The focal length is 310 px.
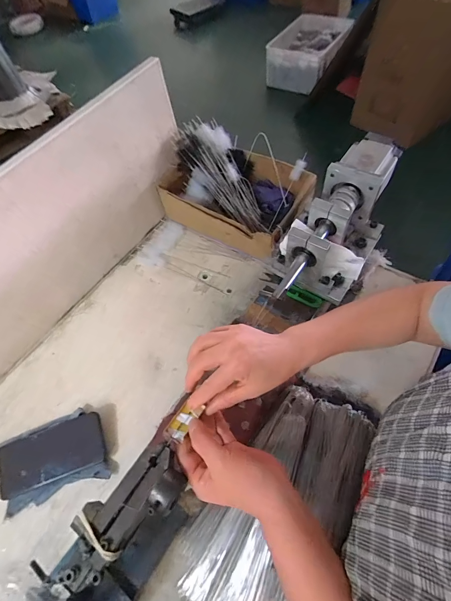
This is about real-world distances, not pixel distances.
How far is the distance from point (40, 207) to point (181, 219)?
28.3 centimetres

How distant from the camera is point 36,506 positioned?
46.2 cm

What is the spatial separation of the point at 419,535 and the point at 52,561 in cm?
46.2

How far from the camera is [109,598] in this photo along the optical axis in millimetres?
371

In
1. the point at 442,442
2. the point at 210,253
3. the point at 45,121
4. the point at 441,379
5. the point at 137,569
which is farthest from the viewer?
the point at 45,121

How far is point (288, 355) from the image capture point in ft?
1.160

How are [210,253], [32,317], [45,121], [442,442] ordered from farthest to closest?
[45,121], [210,253], [32,317], [442,442]

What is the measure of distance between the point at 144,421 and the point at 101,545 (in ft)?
0.715

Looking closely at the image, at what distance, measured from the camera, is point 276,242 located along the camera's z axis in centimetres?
57.2

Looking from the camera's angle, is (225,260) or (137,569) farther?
(225,260)

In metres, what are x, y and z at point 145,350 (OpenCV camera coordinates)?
(-0.146, 0.091, 0.570)

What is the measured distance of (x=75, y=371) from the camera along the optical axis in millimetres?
565

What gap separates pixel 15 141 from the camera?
7.343 feet

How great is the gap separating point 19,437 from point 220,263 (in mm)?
467

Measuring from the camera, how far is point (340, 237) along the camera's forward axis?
1.606ft

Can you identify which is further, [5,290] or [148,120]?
[148,120]

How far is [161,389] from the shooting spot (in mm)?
535

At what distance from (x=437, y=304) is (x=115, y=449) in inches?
19.62

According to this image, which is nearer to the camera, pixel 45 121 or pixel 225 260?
pixel 225 260

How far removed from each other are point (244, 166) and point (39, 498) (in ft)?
2.367

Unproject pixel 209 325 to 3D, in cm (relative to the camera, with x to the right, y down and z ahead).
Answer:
(-3.0, 4.8, 58.7)

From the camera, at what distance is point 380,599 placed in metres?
0.237

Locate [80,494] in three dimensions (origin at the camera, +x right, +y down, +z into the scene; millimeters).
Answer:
(-213, 286, 459)
